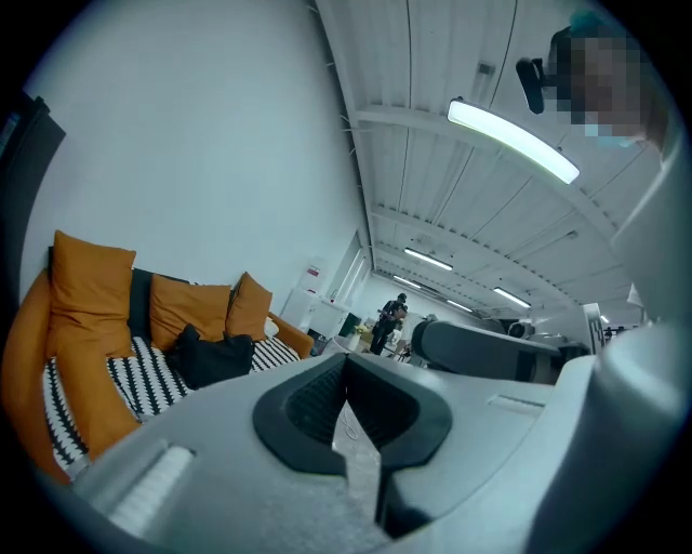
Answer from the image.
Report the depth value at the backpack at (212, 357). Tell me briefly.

Roughly 1.9 feet from the viewpoint.

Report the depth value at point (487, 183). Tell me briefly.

Roughly 4.8 feet from the viewpoint.

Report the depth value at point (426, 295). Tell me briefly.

Roughly 18.0 feet from the viewpoint.

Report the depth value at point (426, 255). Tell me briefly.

Roughly 11.5 feet from the viewpoint.

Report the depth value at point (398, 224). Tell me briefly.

Roughly 11.2 feet from the viewpoint.

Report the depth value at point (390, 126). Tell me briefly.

Roughly 4.7 feet from the viewpoint.

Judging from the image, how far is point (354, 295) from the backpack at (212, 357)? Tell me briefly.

~15.2 feet

